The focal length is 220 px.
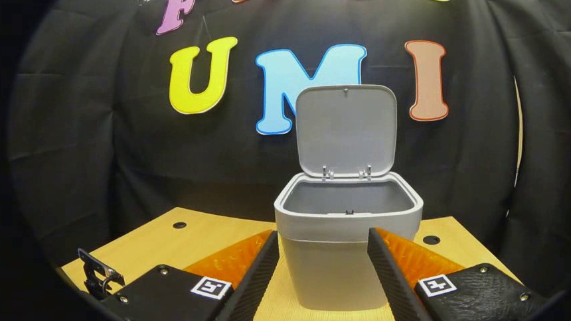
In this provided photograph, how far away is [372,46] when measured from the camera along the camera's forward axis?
1.614 feet

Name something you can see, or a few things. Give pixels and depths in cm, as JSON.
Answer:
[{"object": "bin", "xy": [334, 274], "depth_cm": 25.9}, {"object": "desktop", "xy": [180, 245], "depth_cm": 53.0}]

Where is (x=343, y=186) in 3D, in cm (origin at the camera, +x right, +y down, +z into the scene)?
(11.4, 6.1, 40.6)

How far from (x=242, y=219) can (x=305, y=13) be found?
0.825 meters

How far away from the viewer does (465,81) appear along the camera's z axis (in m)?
0.450

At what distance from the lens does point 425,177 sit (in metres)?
0.576

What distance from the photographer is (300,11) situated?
1.692 feet

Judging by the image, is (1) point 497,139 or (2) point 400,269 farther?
(1) point 497,139

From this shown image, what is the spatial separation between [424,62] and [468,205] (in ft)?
1.974

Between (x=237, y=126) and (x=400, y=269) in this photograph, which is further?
(x=237, y=126)

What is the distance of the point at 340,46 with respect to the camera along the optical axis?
0.505 meters

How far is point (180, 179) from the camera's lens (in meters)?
0.755

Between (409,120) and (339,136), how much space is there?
314mm

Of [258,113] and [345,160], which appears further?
[258,113]

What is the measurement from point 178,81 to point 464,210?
1181 mm

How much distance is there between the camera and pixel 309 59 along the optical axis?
1.786ft

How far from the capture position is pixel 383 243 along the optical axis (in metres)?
0.115

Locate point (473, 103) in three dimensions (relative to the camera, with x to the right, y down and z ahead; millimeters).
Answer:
(606, -200, 459)
